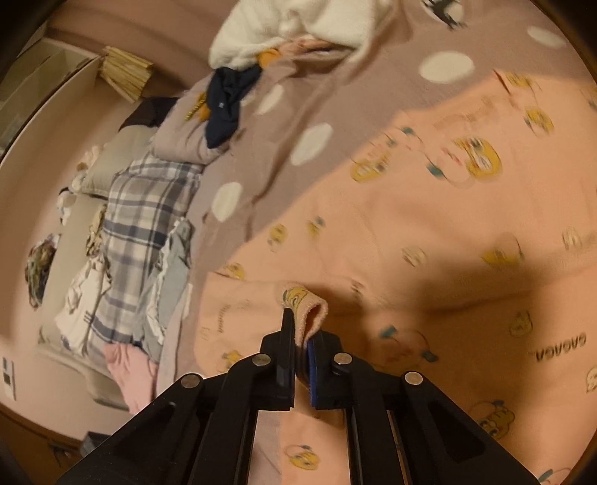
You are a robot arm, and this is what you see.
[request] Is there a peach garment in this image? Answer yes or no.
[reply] yes
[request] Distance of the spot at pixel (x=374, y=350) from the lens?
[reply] I'd say 11.3 centimetres.
